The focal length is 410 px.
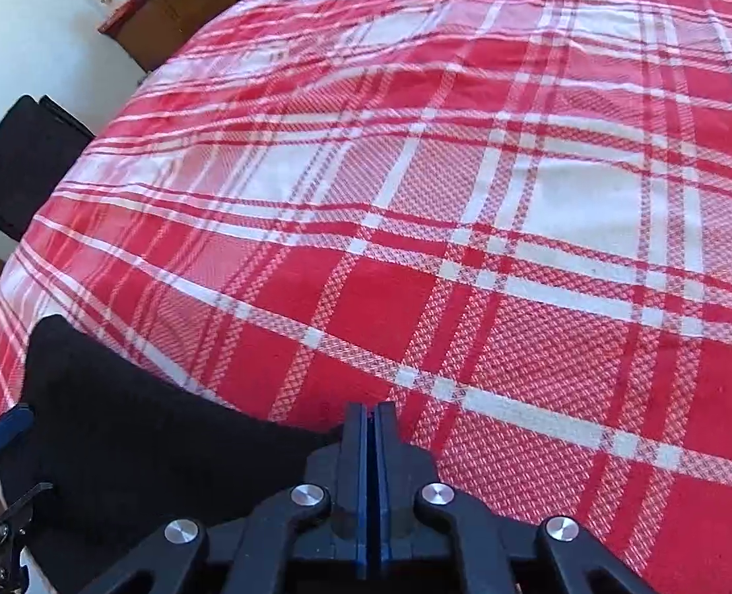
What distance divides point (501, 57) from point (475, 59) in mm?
15

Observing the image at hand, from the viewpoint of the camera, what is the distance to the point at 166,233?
242 millimetres

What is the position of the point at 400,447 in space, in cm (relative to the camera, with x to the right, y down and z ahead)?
(0.8, 3.7, 9.4)

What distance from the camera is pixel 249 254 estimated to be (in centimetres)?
19.1

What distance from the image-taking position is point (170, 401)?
15.1 cm

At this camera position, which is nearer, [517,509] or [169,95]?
[517,509]

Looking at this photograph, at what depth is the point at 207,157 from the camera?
27.0 cm

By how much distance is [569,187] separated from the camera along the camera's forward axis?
137 mm

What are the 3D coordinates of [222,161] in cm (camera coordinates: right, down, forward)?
(-9.9, -9.4, 25.7)

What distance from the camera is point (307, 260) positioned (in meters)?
0.171

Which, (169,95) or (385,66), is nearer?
(385,66)

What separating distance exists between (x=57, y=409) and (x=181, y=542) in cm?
19.2

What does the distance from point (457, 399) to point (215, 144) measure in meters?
0.257

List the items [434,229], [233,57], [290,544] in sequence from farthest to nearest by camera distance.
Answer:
[233,57] > [434,229] > [290,544]

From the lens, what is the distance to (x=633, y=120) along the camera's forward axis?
0.451 feet

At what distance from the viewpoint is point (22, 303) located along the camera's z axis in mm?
299

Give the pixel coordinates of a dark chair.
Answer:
(23, 163)

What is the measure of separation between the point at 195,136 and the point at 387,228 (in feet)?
0.761
